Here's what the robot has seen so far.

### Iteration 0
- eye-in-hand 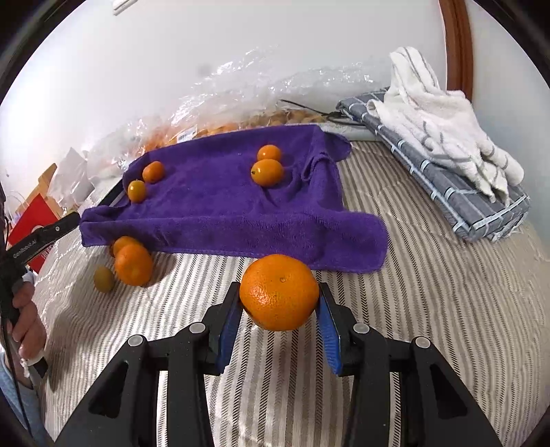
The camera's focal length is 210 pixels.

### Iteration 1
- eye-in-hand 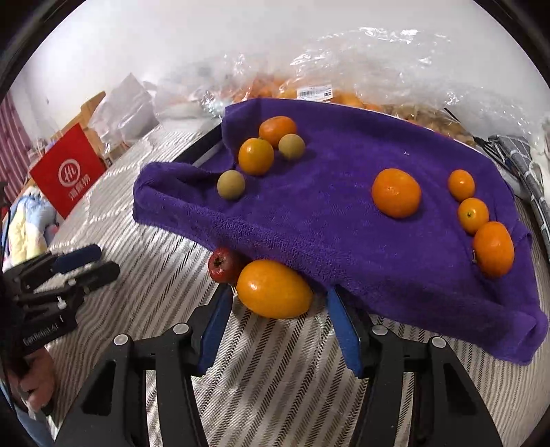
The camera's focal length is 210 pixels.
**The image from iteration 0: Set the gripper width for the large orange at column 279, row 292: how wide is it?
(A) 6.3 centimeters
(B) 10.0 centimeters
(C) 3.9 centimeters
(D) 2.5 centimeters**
(C) 3.9 centimeters

